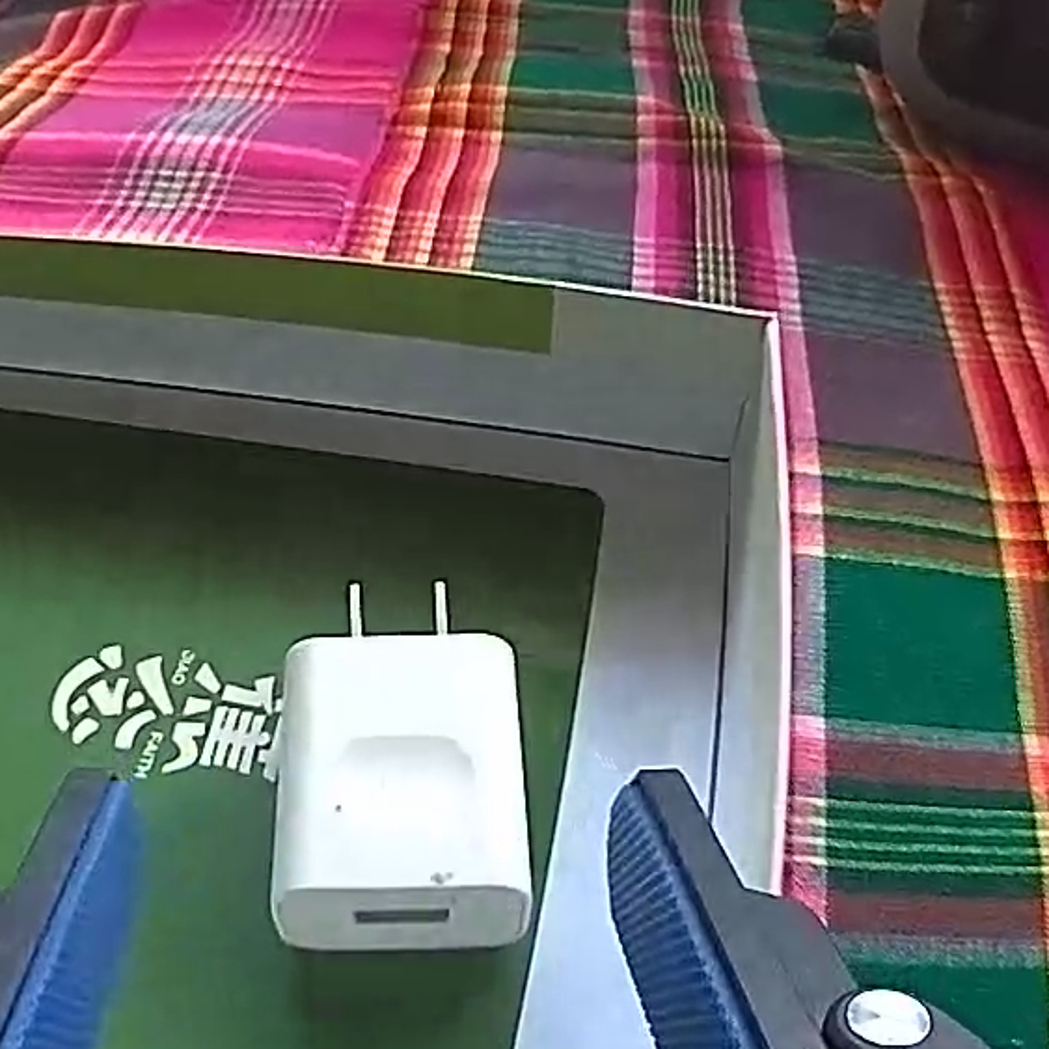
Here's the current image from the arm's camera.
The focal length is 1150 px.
Prompt: I want to know how far the shallow box tray located at column 183, row 299 is from the camera.
Response: roughly 21.1 cm

Prompt: The white plug charger located at column 401, row 809: how wide?
Response: roughly 3.3 cm

